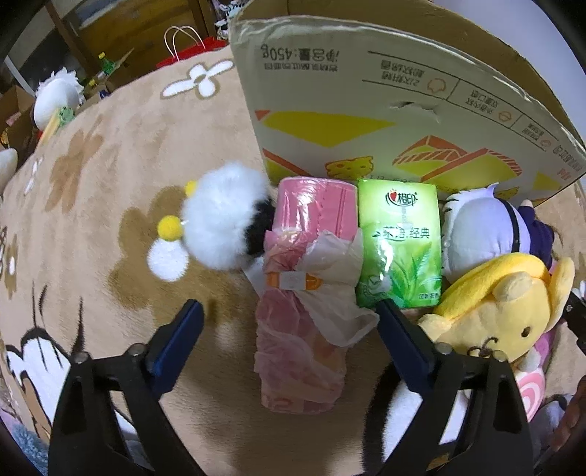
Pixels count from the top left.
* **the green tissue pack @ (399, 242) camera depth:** 11 cm
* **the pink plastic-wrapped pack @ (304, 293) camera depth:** 10 cm
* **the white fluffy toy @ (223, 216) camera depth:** 11 cm
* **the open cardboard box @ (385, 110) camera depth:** 7 cm
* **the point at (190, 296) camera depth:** 14 cm
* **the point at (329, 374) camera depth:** 10 cm
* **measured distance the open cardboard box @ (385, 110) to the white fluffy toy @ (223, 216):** 9 cm
